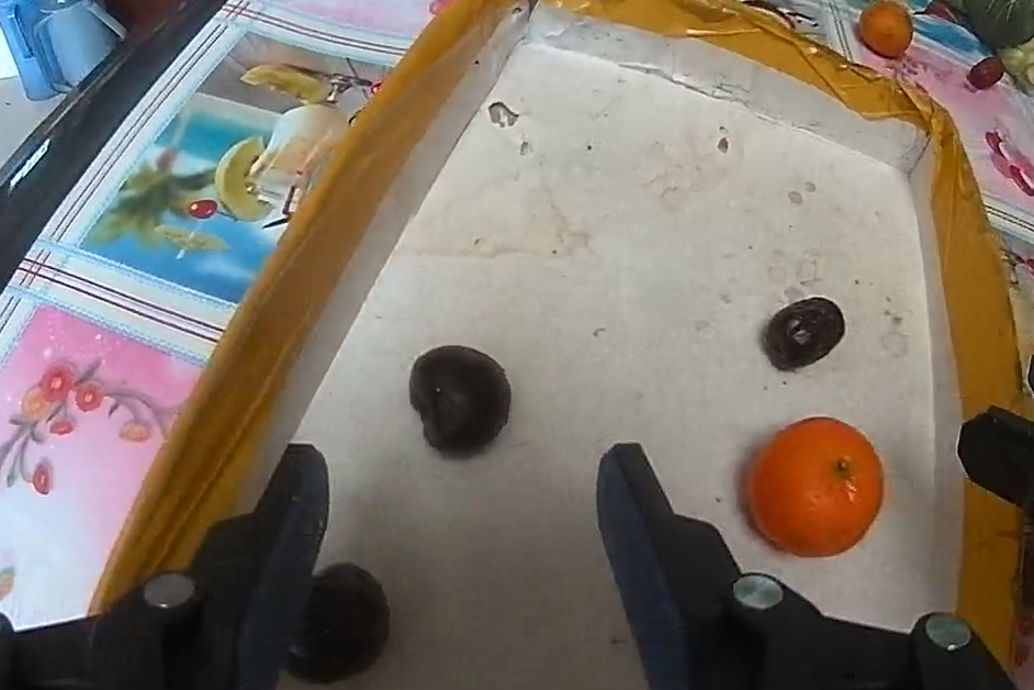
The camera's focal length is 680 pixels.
Give me the width of the round dark fruit, please. Tell me briefly.
Answer:
Something like 2.3 cm.
Kindly provide the distance between the round dark fruit at (460, 400) and the orange at (817, 488). Tell me briefly.
Answer:
approx 8.6 cm
Work out how far the round dark fruit is from the camera's viewpoint. Tell me briefly.
Answer:
15.2 cm.
Report the depth value at the orange. Tell me briefly.
Answer:
Looks like 13.4 cm.
